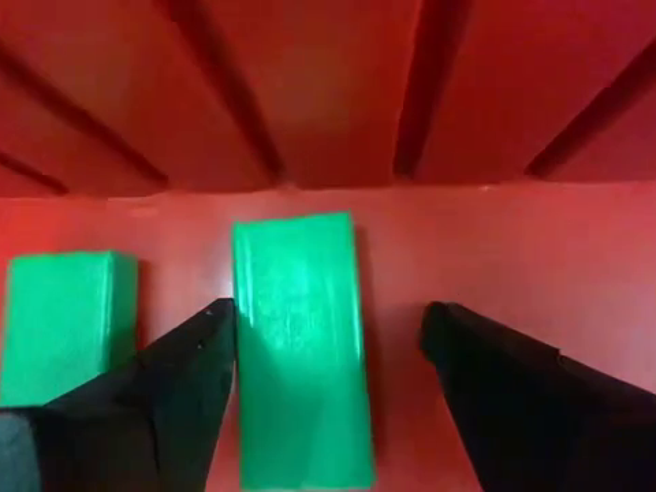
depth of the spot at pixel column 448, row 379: 4 in
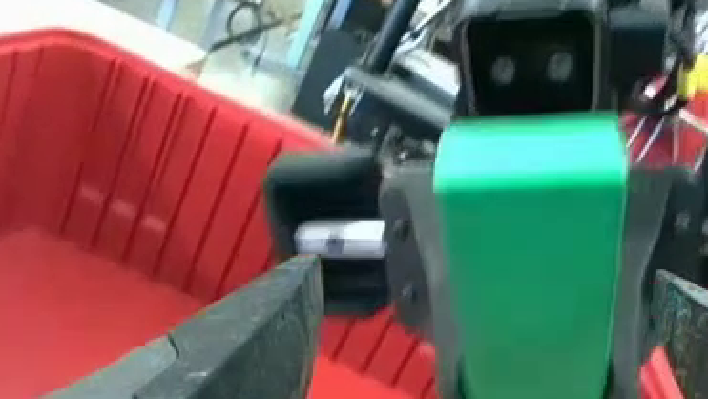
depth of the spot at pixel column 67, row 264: 22 in
